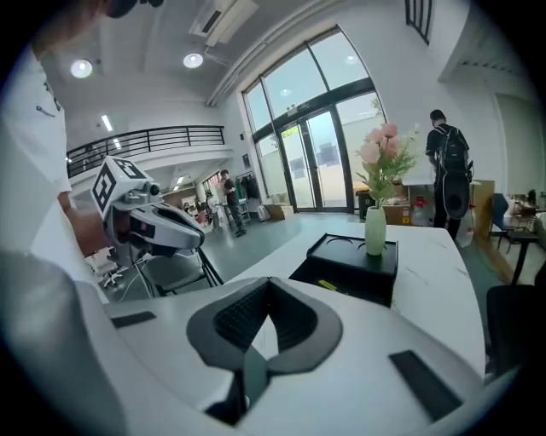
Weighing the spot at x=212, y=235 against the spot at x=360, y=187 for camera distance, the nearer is the spot at x=360, y=187.
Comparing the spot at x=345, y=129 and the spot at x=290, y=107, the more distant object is the spot at x=290, y=107.
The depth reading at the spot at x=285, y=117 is 2.9 m.
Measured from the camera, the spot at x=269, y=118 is 3.3 m away.
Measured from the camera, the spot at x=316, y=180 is 3.1 m away.
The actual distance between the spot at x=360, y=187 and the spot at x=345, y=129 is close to 1.3 m.
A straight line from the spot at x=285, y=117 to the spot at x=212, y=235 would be 3.8 m long.
